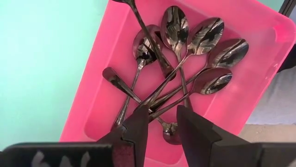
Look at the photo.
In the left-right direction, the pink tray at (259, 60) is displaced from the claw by 12.4 centimeters right.
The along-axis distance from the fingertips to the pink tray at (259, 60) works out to 8.4 centimeters.
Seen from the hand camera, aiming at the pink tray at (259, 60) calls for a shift up.
